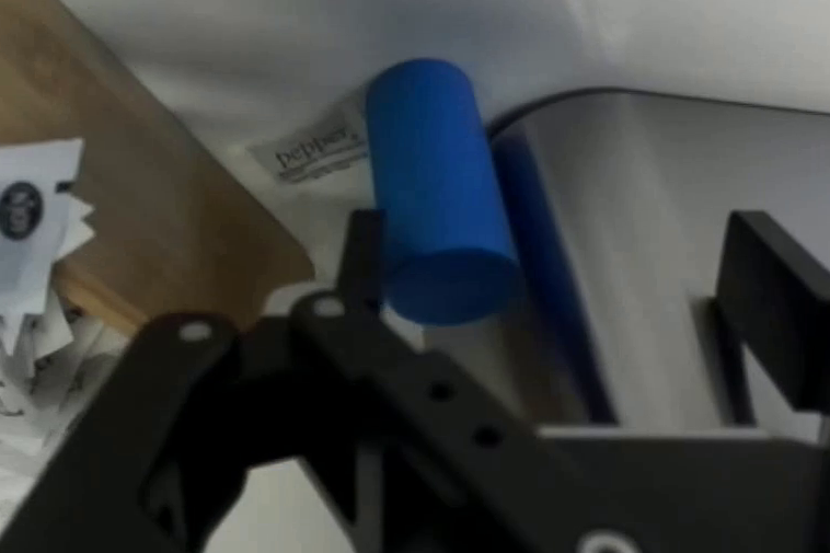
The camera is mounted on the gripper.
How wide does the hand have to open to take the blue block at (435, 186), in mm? 27 mm
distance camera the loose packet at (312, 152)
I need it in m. 0.224 m
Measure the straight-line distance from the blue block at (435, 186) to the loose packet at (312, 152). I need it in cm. 6.0 cm
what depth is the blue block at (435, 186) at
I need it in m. 0.174 m
